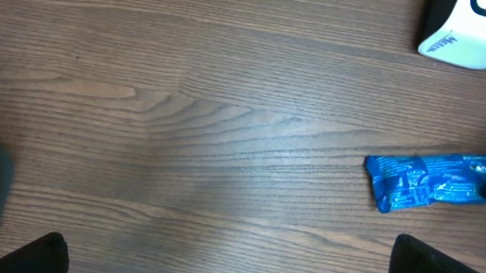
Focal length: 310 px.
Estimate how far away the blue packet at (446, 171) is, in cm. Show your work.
Real size ~ 5.3 cm
Edge pixels: (446, 155), (447, 202)
Apparent size = sqrt((447 - 446)**2 + (202 - 155)**2) = 47 px
Distance = focal length * real size / apparent size = 310 * 5.3 / 47 = 35.0 cm
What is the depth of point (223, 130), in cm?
34.3
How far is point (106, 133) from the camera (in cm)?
33.7
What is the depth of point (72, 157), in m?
0.33
